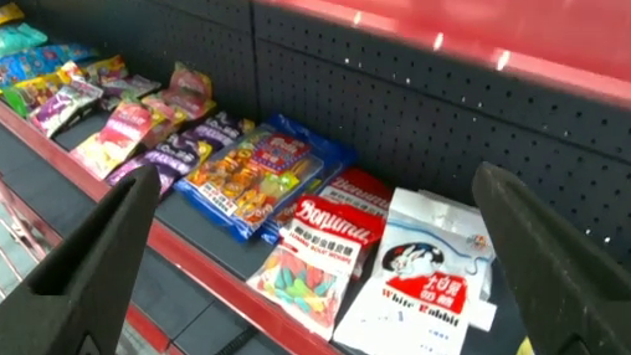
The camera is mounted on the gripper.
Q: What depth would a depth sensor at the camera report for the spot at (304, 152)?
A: 67.1 cm
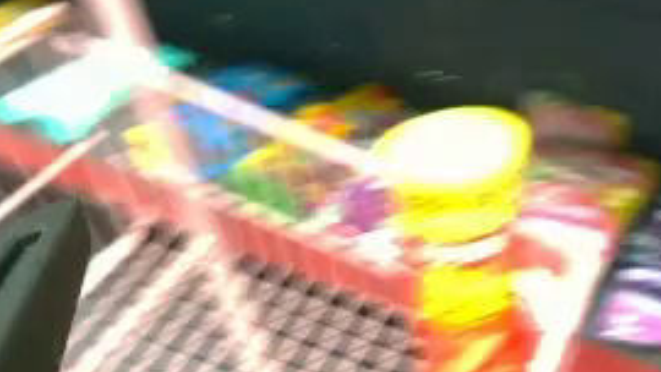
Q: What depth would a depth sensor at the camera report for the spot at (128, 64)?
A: 61.6 cm
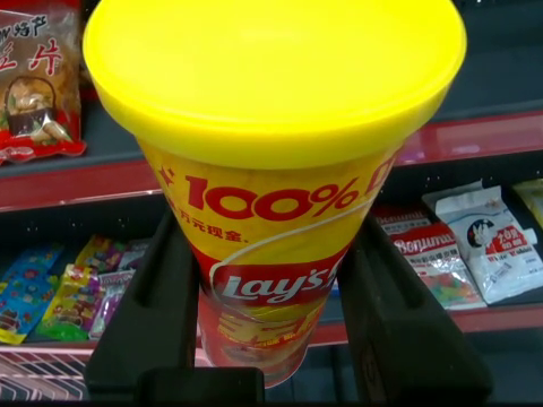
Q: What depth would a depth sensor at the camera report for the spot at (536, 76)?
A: 43.8 cm
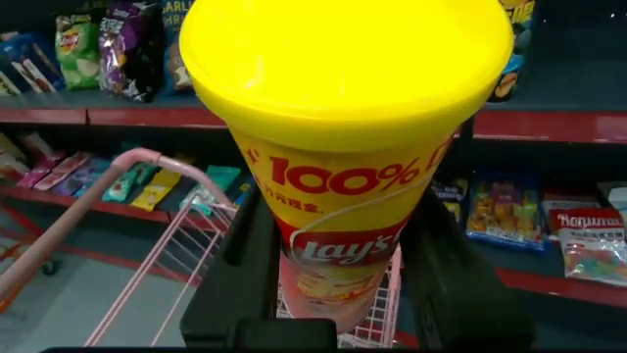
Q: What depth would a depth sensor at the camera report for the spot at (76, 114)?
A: 86.7 cm
